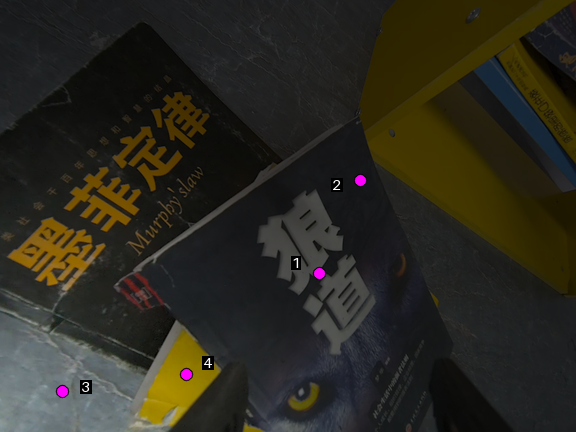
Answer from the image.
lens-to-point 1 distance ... 0.18m
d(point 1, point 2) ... 0.06m
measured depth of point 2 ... 0.19m
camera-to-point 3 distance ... 0.18m
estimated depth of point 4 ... 0.15m
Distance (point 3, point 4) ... 0.08m
